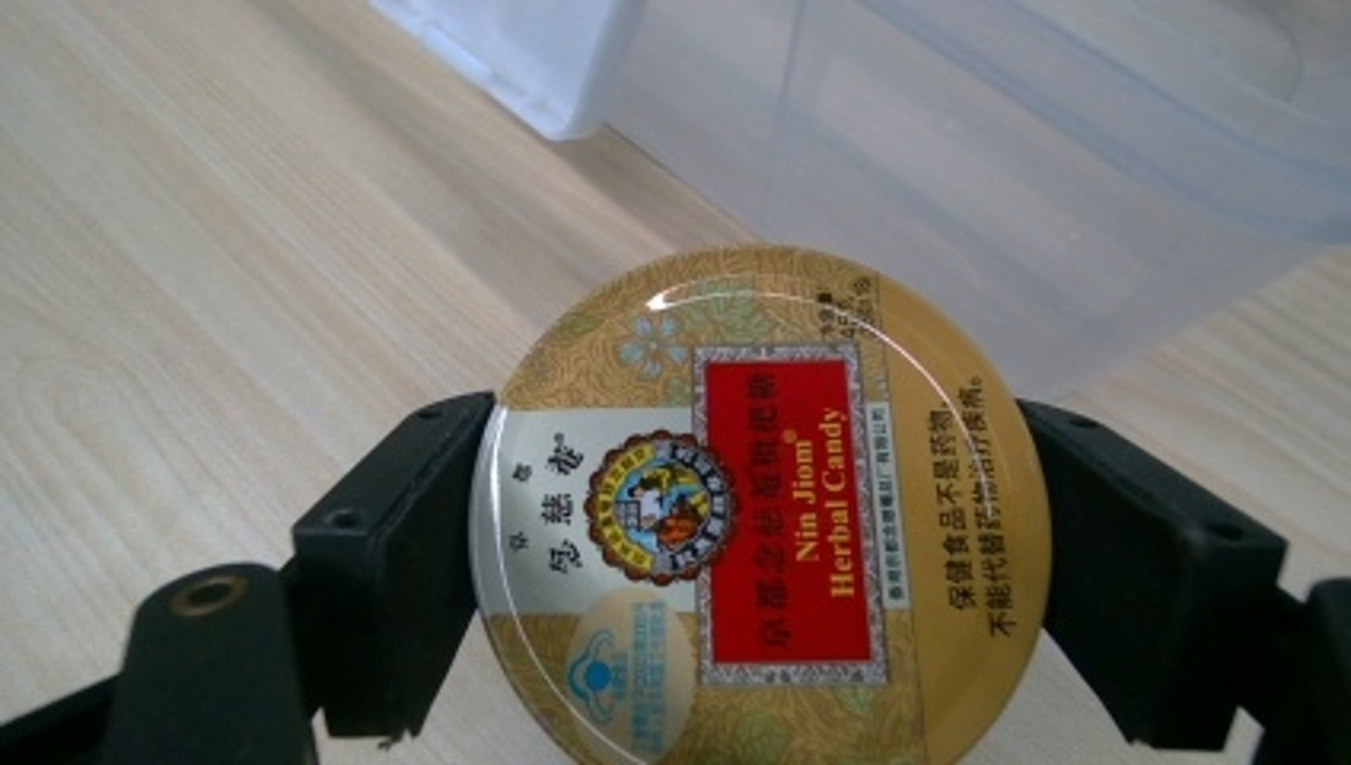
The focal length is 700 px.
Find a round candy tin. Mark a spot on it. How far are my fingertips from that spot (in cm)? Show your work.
Where the fingertips would meet: pixel (729, 422), depth ≈ 11.2 cm
Round candy tin: pixel (763, 524), depth ≈ 7.6 cm
Forward = object depth − fingertip depth = 7.6 − 11.2 = -3.6 cm
Right of the fingertips ≈ 0.1 cm
Down from the fingertips ≈ 0.9 cm
Distance = √(forward² + right² + down²) = √((-3.6)² + 0.1² + 0.9²) = 3.7 cm
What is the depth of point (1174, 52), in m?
0.221
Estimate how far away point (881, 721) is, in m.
0.070
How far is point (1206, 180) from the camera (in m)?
0.205
